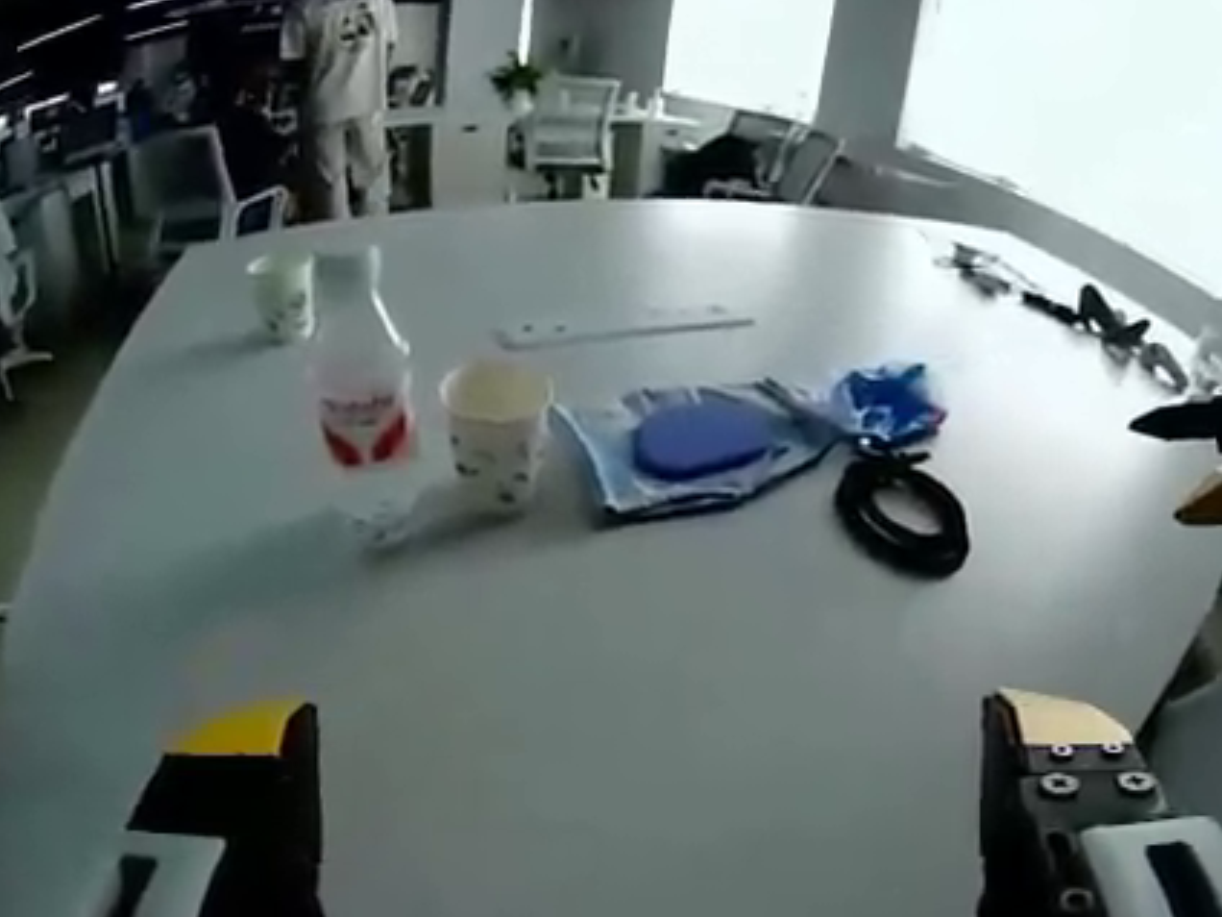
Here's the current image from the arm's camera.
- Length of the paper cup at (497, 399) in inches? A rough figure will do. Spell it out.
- four inches
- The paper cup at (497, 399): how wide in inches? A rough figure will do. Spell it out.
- two inches
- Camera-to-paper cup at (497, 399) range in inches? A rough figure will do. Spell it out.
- fifteen inches
